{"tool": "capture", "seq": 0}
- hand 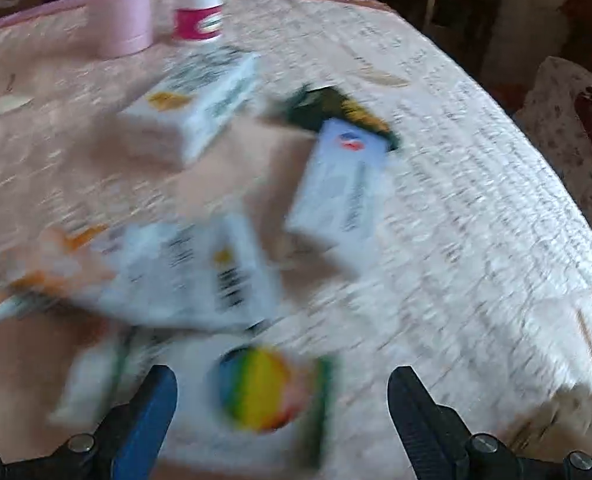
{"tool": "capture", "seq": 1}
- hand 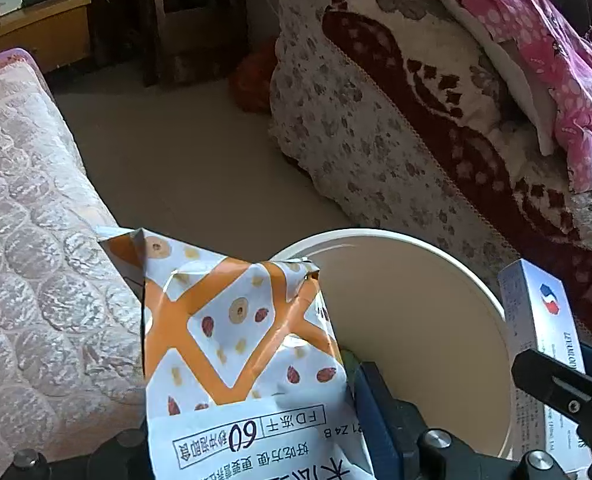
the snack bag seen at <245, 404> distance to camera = 3.7 in
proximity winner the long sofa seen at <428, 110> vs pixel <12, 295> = Pixel <12, 295>
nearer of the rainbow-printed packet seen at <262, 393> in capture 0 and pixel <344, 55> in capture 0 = The rainbow-printed packet seen at <262, 393> in capture 0
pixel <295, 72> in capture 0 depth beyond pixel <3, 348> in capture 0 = 7.7 in
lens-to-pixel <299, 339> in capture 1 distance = 4.6 in
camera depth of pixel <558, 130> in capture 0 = 29.3 in
